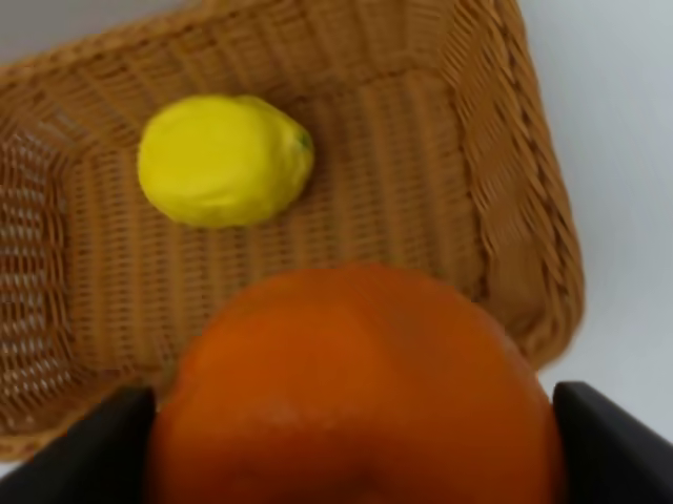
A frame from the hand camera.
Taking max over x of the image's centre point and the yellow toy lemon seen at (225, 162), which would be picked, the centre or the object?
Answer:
the centre
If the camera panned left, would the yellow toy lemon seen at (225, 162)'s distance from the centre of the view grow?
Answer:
no
